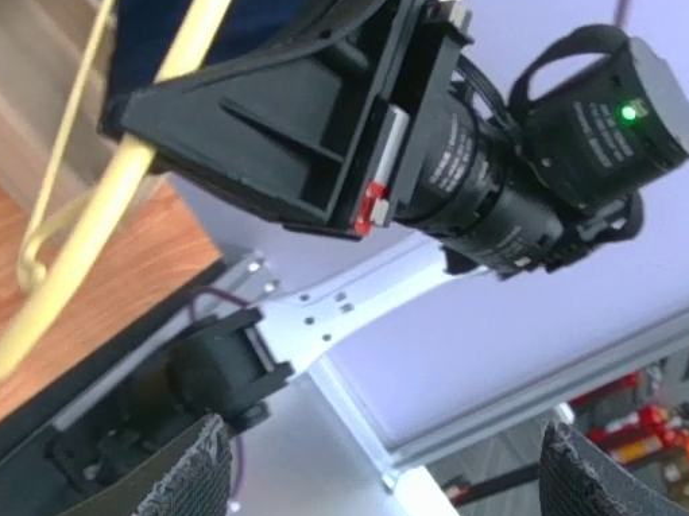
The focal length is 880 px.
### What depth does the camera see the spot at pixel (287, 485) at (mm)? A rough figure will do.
842 mm

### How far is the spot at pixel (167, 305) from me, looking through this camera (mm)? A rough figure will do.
837 mm

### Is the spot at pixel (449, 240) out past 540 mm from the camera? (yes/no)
No

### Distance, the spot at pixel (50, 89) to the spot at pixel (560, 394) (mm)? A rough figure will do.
594 mm

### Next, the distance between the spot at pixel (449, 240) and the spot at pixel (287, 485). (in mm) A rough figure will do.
527 mm

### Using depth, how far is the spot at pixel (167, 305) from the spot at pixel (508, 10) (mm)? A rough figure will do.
420 mm

